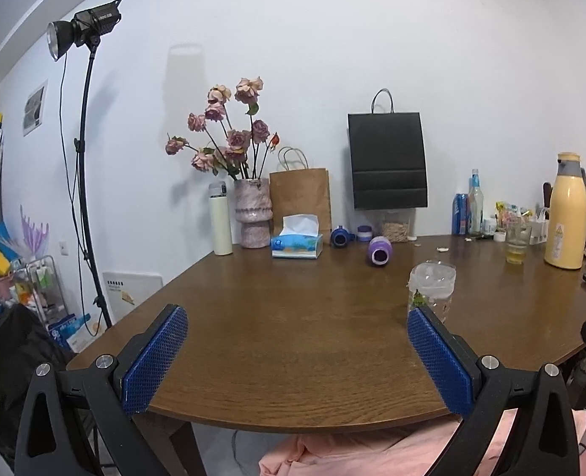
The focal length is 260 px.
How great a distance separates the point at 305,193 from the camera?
2.908 feet

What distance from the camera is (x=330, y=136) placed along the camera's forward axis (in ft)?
2.92

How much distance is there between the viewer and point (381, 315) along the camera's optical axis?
394 mm

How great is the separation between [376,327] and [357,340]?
0.148ft

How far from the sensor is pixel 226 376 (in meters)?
0.27

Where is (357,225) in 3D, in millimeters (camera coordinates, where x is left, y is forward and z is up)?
(-239, 954, 48)

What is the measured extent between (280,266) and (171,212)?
2.009 ft

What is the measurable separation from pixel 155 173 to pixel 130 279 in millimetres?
543

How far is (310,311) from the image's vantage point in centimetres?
43.4

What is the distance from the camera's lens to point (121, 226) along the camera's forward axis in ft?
3.46

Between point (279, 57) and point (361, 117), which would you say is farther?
point (279, 57)

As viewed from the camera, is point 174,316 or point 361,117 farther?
point 361,117

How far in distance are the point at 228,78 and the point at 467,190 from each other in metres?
1.06

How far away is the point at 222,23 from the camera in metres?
0.81

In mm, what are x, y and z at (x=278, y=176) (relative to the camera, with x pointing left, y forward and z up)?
(50, 902, 215)

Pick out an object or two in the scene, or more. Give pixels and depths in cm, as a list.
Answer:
- brown tabletop (282, 342): 34.4 cm

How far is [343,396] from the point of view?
234 mm
